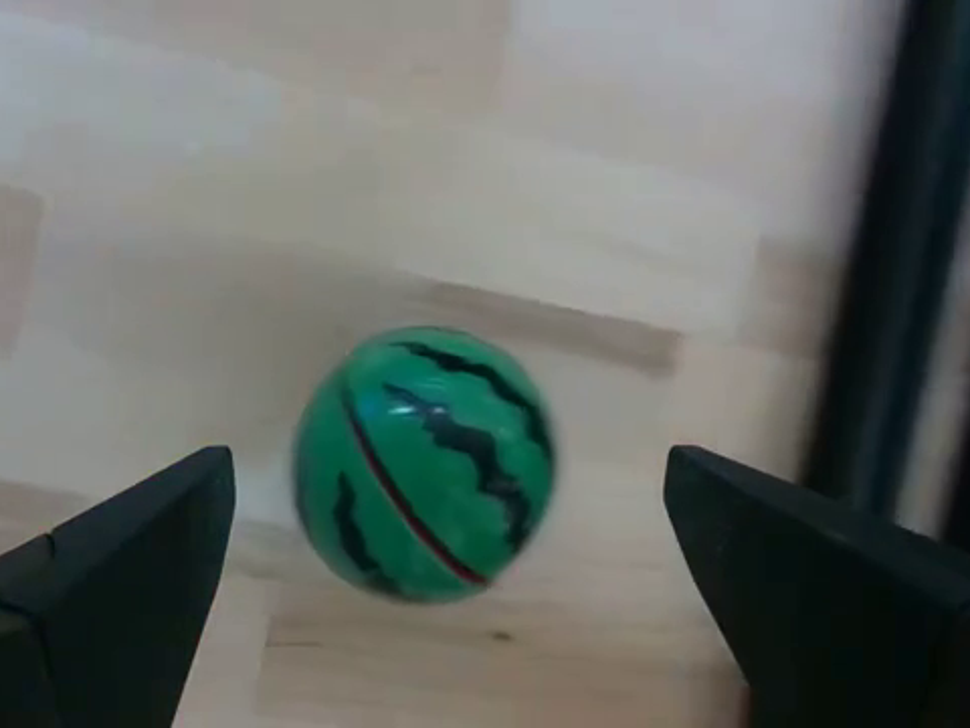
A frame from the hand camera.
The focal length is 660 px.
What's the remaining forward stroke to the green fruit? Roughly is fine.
Roughly 2 cm
